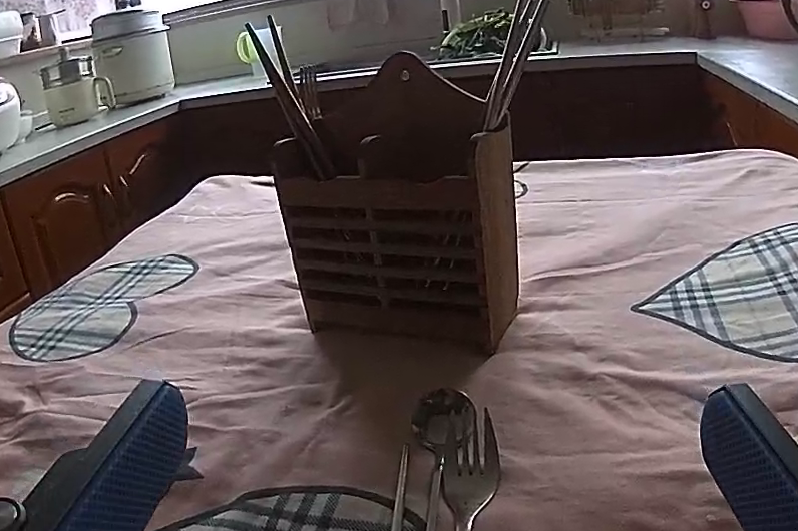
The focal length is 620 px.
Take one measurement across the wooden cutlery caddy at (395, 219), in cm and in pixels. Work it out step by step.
True size ≈ 18.9 cm
Endpoints: (388, 60), (401, 334)
Apparent size = √((401 − 388)² + (334 − 60)²) = 274 px
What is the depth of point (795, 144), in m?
0.791
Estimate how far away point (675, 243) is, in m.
0.502
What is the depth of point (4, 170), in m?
1.072
